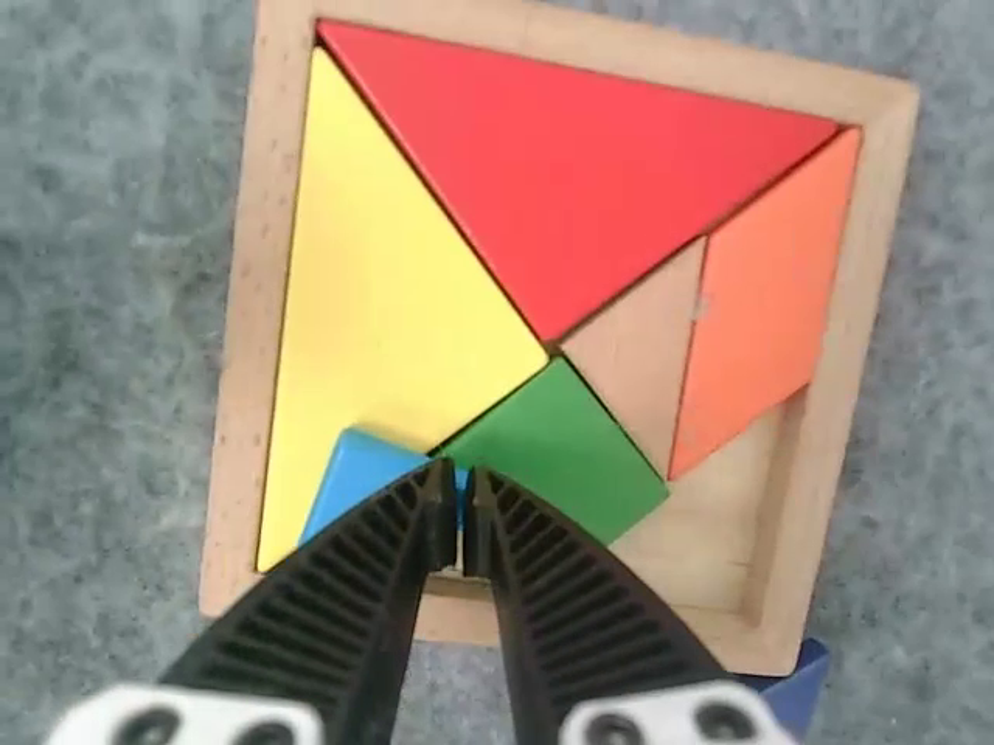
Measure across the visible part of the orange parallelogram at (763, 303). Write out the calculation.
Real size: about 2.7 cm
Edge pixels: (700, 292), (827, 316)
Size in the image = sqrt((827 - 700)^2 + (316 - 292)^2) = 129 px
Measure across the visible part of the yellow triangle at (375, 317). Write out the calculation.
Real size: about 4.7 cm
Edge pixels: (287, 308), (535, 335)
Size in the image = sqrt((535 - 287)^2 + (335 - 308)^2) = 249 px
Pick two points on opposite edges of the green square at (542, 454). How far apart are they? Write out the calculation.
Real size: about 3.6 cm
Edge pixels: (500, 402), (611, 540)
Size in the image = sqrt((611 - 500)^2 + (540 - 402)^2) = 177 px
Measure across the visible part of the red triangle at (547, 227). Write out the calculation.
Real size: about 4.8 cm
Edge pixels: (529, 321), (580, 70)
Size in the image = sqrt((580 - 529)^2 + (321 - 70)^2) = 256 px
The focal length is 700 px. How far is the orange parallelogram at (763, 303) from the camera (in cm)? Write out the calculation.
Depth = focal length * real size / size in the image = 700 * 2.7 / 129 = 14.7 cm
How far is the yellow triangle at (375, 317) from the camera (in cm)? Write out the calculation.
Depth = focal length * real size / size in the image = 700 * 4.7 / 249 = 13.2 cm
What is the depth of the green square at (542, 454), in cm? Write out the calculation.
Depth = focal length * real size / size in the image = 700 * 3.6 / 177 = 14.2 cm
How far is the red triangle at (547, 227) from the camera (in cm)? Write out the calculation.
Depth = focal length * real size / size in the image = 700 * 4.8 / 256 = 13.1 cm
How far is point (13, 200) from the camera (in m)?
0.132
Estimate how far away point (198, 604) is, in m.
0.145
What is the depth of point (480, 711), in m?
0.154
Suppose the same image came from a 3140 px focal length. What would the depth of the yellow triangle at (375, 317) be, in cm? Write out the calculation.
Depth = focal length * real size / size in the image = 3140 * 4.7 / 249 = 59.3 cm
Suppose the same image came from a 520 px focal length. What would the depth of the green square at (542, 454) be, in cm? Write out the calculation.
Depth = focal length * real size / size in the image = 520 * 3.6 / 177 = 10.6 cm
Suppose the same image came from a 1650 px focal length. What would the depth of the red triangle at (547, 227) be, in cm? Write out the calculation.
Depth = focal length * real size / size in the image = 1650 * 4.8 / 256 = 30.9 cm
